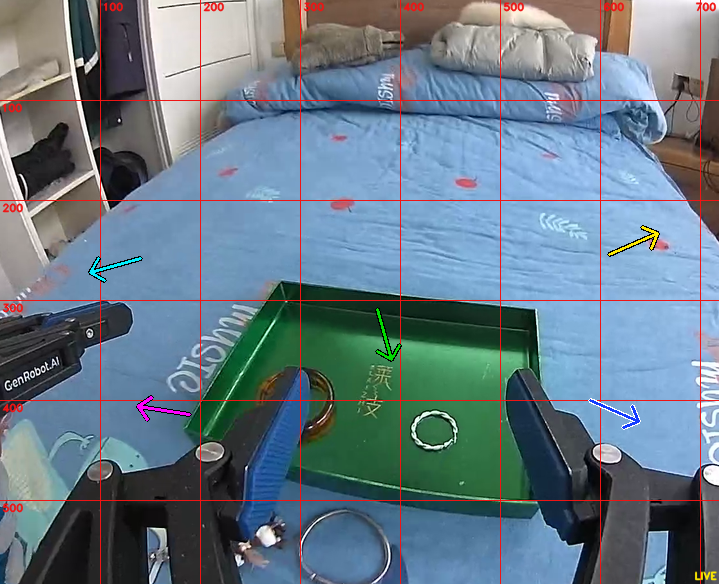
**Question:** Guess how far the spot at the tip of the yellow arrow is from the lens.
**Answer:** Roughly 55.8 centimetres from the viewpoint.

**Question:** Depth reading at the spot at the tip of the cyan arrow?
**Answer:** It's roughly 61.9 centimetres from the lens.

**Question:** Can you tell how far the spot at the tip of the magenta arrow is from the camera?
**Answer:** I'd estimate 37.7 centimetres.

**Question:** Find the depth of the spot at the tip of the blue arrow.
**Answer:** The spot at the tip of the blue arrow sits about 29.7 centimetres away.

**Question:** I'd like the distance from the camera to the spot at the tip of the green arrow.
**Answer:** About 40.1 centimetres.

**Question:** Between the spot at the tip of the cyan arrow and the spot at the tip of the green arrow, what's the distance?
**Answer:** It comes to 58.9 centimetres.

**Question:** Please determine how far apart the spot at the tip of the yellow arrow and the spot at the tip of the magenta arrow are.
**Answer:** 82.7 centimetres

